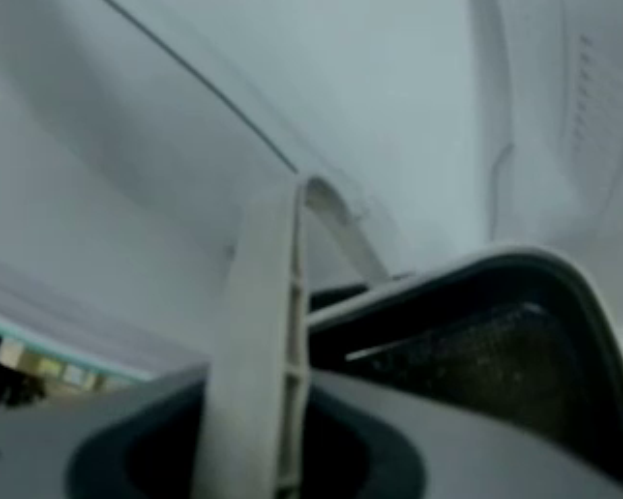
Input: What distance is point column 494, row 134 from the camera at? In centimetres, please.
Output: About 37.5 centimetres
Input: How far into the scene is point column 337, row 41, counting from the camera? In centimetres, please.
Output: About 27.6 centimetres
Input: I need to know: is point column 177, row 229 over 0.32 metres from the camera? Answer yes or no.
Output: Yes
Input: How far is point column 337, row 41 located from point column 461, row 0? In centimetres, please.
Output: About 14.0 centimetres
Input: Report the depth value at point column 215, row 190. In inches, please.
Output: About 18.4 inches
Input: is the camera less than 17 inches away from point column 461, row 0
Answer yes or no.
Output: Yes
